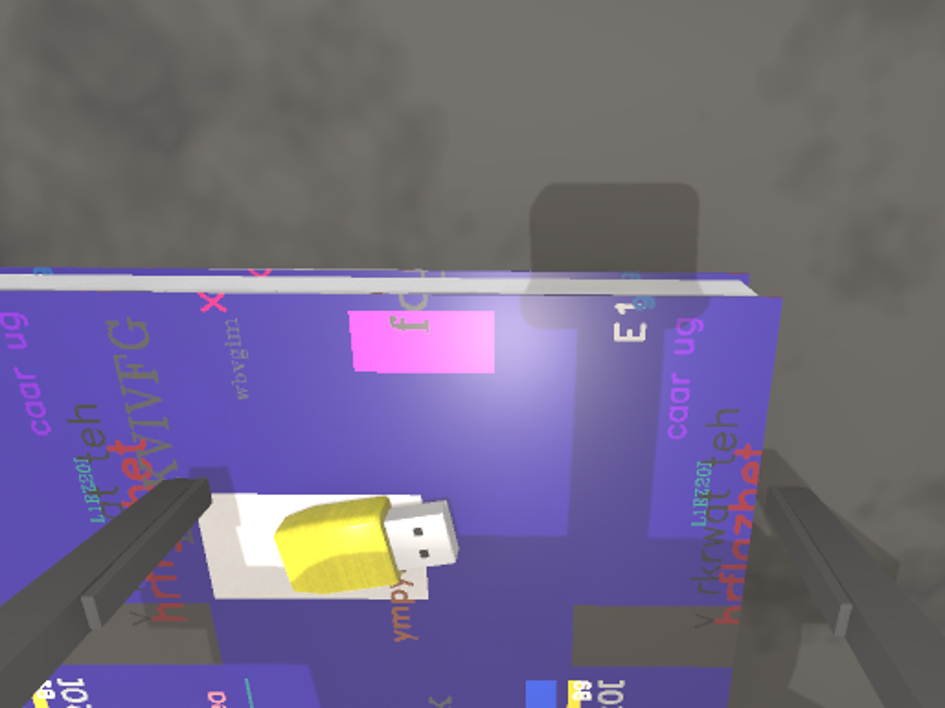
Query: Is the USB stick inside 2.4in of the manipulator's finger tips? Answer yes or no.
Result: yes
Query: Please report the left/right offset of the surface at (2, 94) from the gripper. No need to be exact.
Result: 4in left
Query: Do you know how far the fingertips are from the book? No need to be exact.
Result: 1in
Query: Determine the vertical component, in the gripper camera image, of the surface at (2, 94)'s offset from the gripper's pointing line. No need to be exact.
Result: 3in up
